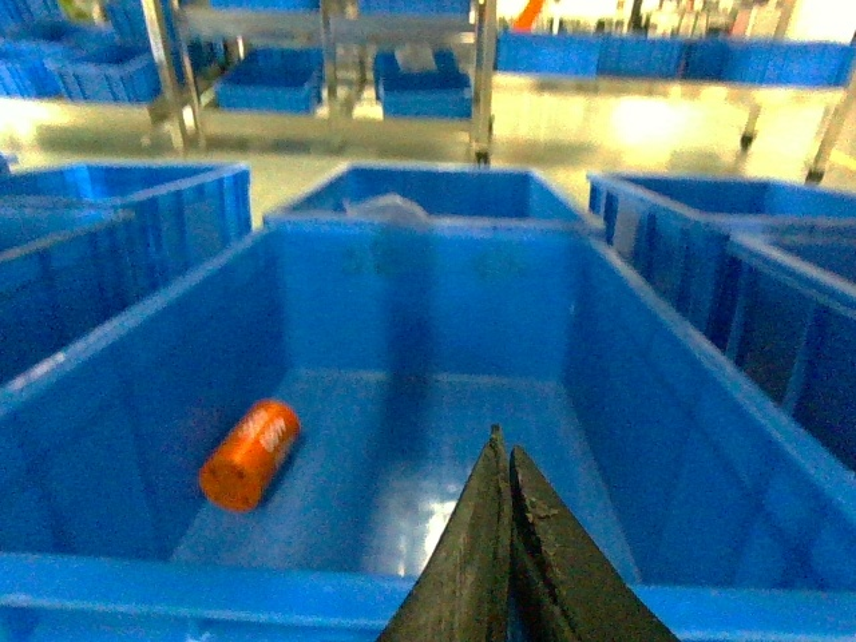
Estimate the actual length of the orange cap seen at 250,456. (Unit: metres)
0.090 m

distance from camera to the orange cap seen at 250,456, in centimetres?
37.5 cm

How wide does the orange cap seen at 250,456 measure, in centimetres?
4.6 cm

